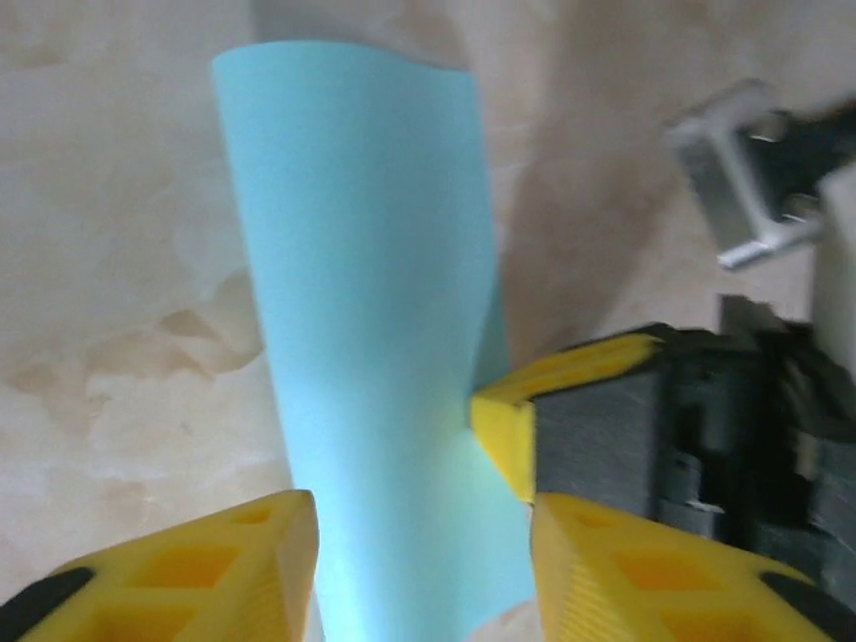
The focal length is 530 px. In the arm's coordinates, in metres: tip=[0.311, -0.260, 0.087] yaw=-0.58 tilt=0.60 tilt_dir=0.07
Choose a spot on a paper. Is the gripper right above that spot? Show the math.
Paper: at (355, 153)
Where the gripper would land: (306, 417)
Error right in the picture ≈ 0.014 m
Error up in the picture ≈ 0.077 m
Picture right, in the arm's axes = (cos(yaw), sin(yaw)) = (cos(-0.58), sin(-0.58)) = (0.836, -0.548)
Picture up, in the arm's axes = (-sin(yaw), cos(yaw)) = (0.548, 0.836)
Move = error right × picture right + error up × picture up = 0.014 × (0.836, -0.548) + 0.077 × (0.548, 0.836) = (0.054, 0.057) m
Target = tip + move = (0.311, -0.260) + (0.054, 0.057) = (0.365, -0.203) m
Distance to move = √(0.054² + 0.057²) = 0.079 m
Lined up (within 0.02 m)? 0.079 ≥ 0.02, so no
